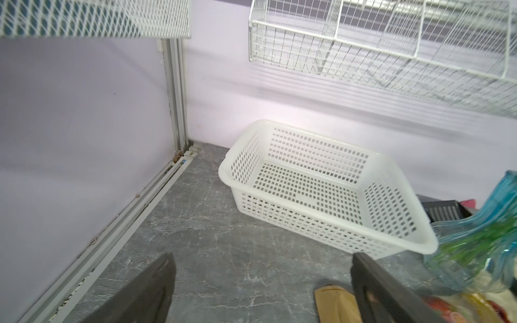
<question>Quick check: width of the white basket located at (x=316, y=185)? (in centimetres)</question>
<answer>35.0cm</answer>
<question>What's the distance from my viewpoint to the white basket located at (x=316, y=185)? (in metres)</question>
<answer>0.490m</answer>
